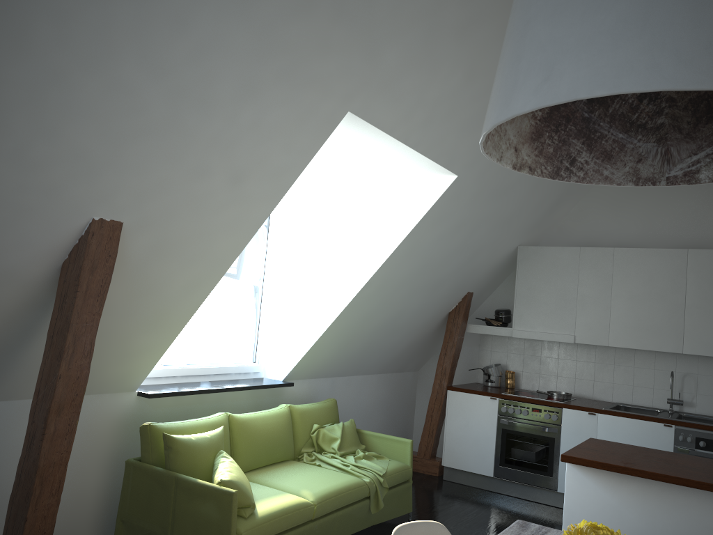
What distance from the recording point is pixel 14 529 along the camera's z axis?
2709 millimetres

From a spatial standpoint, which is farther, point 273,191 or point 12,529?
point 273,191

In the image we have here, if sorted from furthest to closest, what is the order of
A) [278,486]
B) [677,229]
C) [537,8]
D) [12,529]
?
[677,229], [278,486], [12,529], [537,8]

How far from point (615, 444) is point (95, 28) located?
11.2ft

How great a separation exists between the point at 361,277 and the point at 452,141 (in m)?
1.28

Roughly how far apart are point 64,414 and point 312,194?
2803 mm

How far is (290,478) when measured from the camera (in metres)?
4.00

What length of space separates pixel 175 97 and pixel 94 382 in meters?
1.84

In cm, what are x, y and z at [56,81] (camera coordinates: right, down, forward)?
(-104, -65, 214)

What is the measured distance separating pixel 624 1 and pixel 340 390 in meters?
5.01

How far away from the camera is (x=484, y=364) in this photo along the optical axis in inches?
263

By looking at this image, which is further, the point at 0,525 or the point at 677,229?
the point at 677,229

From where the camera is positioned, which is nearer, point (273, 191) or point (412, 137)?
point (273, 191)

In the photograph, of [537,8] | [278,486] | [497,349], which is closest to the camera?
[537,8]

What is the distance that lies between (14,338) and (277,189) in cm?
145

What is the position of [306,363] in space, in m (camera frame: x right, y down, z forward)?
(-0.41, 0.79, 5.08)

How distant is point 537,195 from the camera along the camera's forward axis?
5537 millimetres

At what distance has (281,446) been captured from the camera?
4372mm

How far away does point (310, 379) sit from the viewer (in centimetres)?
535

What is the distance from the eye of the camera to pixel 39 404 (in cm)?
271

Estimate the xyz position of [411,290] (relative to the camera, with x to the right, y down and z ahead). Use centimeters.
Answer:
(48, 20, 533)

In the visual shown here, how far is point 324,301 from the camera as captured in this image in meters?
4.88

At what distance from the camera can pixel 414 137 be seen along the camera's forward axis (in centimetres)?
372
